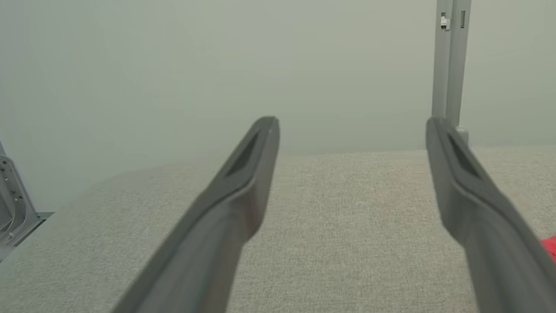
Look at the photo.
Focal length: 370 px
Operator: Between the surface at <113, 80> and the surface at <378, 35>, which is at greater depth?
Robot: surface at <113, 80>
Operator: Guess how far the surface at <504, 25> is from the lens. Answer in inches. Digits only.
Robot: 25.3
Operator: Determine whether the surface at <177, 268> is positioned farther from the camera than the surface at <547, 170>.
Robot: No
